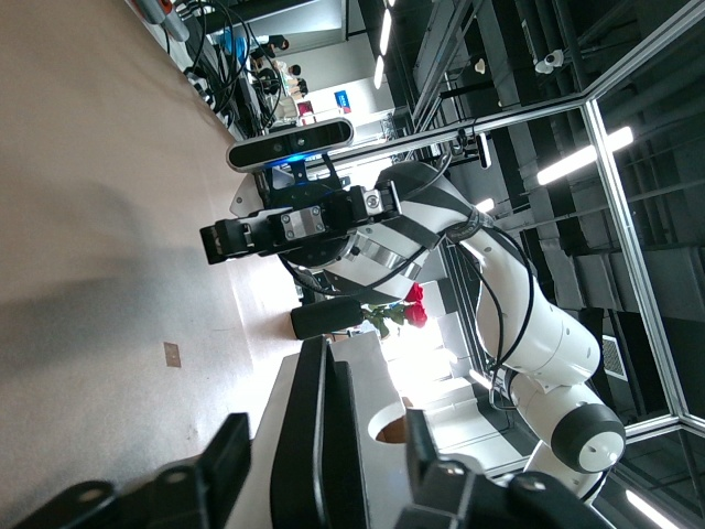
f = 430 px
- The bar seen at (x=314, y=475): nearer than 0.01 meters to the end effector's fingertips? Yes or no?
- no
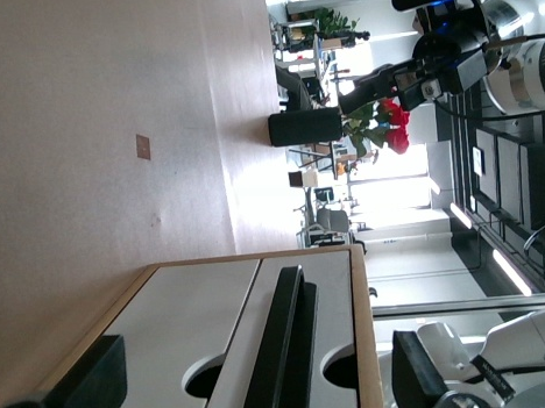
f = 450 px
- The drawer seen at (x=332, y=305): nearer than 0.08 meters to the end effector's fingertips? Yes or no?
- no
